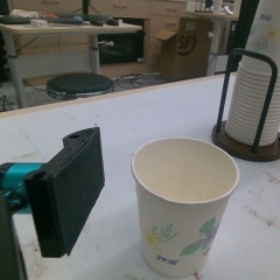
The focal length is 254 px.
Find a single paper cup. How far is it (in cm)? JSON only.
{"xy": [184, 203], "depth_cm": 13.7}
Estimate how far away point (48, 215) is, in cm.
6.7
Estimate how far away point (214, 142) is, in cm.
36.2
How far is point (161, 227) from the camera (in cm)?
15.5
